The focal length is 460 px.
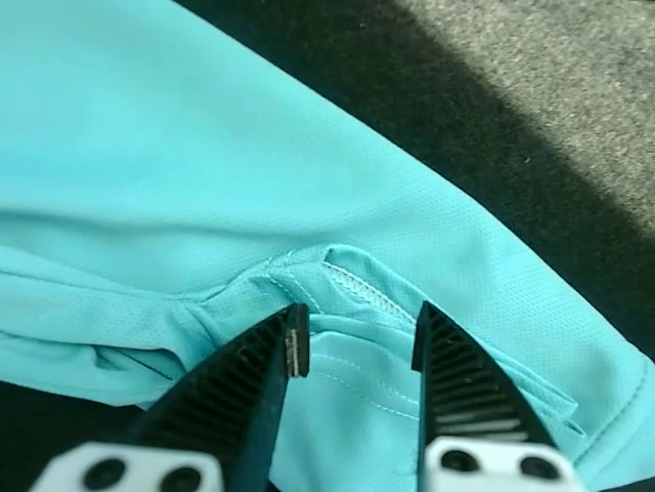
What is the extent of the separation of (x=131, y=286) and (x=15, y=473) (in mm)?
98

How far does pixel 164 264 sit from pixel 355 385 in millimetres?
72

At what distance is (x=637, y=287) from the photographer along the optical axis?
0.568ft

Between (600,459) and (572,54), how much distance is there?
0.427ft

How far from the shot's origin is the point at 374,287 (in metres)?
0.148

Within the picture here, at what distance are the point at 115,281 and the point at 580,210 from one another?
159 mm

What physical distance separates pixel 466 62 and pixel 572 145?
47 mm

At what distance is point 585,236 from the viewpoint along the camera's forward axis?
0.168 meters

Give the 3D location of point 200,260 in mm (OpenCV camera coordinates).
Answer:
(-38, 7, 143)

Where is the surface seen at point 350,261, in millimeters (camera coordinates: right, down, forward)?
(9, 7, 145)

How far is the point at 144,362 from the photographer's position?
150 millimetres

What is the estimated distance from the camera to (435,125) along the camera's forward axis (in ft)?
0.516

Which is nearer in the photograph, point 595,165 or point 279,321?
point 279,321

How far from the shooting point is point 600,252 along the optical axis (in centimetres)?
16.9

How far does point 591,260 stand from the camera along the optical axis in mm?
169

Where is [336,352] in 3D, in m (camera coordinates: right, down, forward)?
(0.004, 0.036, 0.149)

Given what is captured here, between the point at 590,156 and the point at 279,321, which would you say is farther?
the point at 590,156

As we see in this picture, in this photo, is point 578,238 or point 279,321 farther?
point 578,238

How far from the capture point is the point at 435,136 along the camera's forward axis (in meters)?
0.158

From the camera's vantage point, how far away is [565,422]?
0.487ft

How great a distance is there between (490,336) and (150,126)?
0.389 ft
